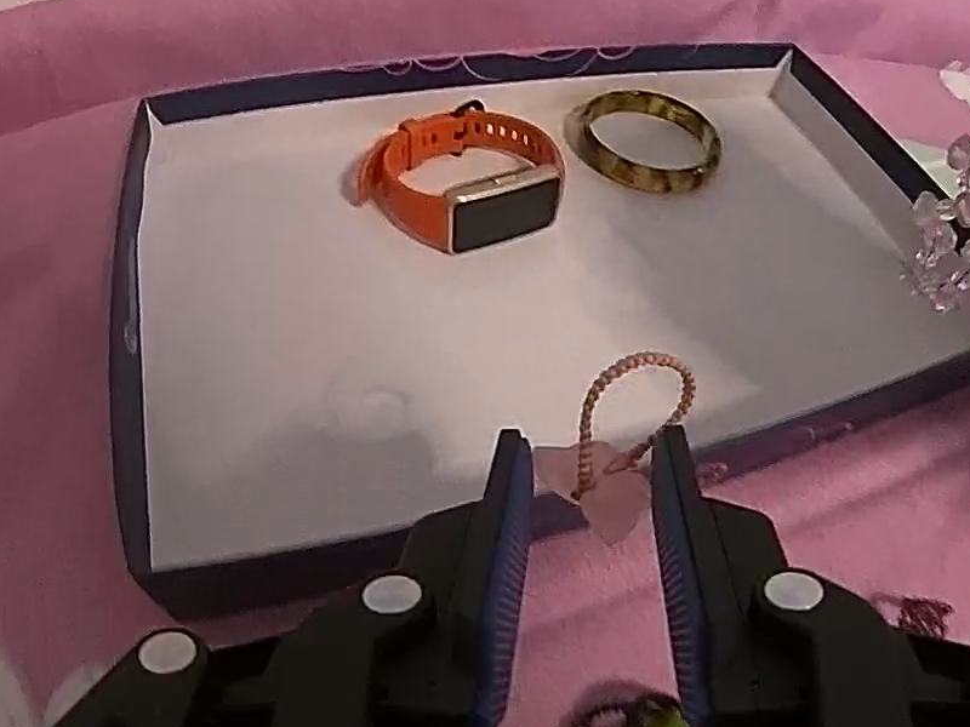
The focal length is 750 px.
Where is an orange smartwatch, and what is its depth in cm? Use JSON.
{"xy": [508, 206], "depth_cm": 24.6}
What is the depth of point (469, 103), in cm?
28.0
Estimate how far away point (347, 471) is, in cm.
18.5
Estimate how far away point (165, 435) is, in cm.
17.7
